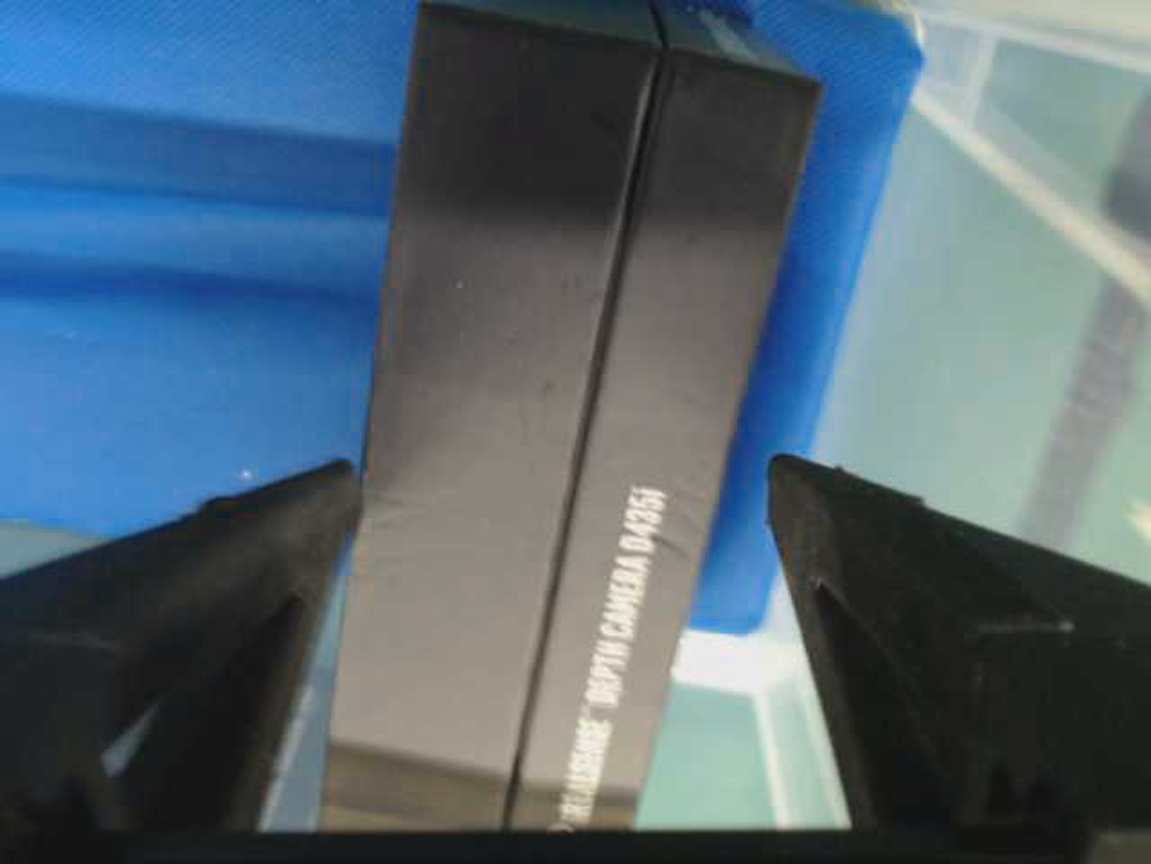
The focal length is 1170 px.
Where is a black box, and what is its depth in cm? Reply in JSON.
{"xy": [732, 108], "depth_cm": 14.7}
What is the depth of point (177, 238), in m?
0.248
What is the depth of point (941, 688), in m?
0.105
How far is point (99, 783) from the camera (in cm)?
9.1
